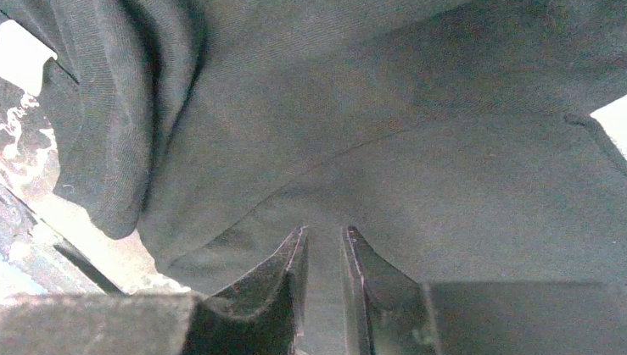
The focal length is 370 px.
Query: Figure out whether the point at (83, 286) or the point at (179, 278) is nearer the camera.
A) the point at (179, 278)
B) the point at (83, 286)
Result: A) the point at (179, 278)
Query: Figure out whether the point at (585, 119) or the point at (356, 295) is nearer the camera.
A) the point at (356, 295)
B) the point at (585, 119)
Result: A) the point at (356, 295)
Query: Figure out whether the point at (36, 44) or the point at (332, 24) is nearer the camera.
A) the point at (332, 24)
B) the point at (36, 44)
Result: A) the point at (332, 24)
